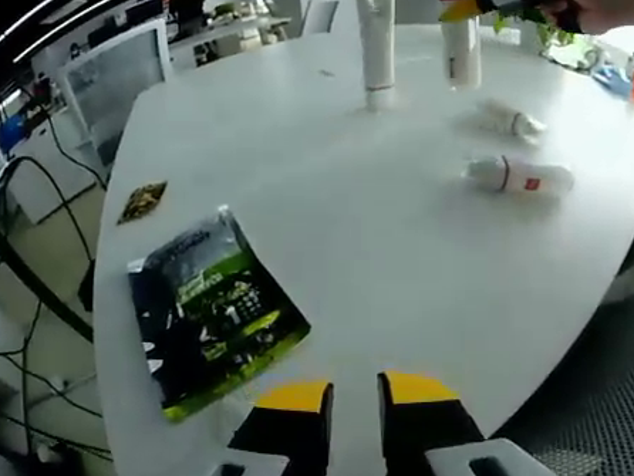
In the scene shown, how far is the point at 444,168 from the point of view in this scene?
0.280 meters

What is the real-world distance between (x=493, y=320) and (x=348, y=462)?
0.413ft

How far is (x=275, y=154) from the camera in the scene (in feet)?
1.115

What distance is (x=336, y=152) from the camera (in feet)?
1.063

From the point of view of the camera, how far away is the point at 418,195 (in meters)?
0.257

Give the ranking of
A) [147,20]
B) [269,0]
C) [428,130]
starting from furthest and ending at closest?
[147,20] > [269,0] > [428,130]

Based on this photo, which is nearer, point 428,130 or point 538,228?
point 538,228

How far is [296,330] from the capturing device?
185 millimetres

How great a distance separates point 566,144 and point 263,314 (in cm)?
43.1

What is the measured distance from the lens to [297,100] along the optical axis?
459 millimetres

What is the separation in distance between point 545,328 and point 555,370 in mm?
31

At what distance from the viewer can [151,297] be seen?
0.721 ft

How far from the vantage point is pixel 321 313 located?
0.193m

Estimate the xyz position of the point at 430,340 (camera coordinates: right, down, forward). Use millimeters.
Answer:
(68, 63, 167)

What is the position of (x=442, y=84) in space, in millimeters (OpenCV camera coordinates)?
(218, -279, 458)

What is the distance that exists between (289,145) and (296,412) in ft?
1.035

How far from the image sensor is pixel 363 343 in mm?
174

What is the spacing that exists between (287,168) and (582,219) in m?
0.309

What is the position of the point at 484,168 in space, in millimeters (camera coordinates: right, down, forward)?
(152, -65, 241)

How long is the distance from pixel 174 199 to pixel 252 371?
223 mm

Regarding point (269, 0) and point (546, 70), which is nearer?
point (546, 70)

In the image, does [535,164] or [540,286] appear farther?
[535,164]

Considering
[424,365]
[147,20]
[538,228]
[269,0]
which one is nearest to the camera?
[424,365]
